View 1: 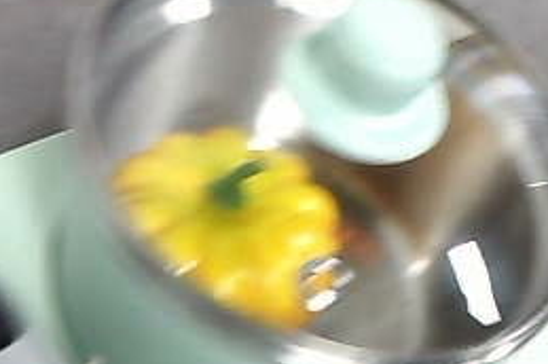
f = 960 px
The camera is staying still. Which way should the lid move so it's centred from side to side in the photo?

left

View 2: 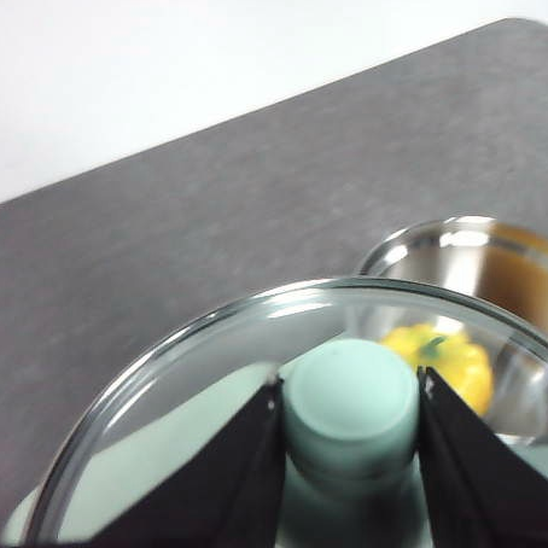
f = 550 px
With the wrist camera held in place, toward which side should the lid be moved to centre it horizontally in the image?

right

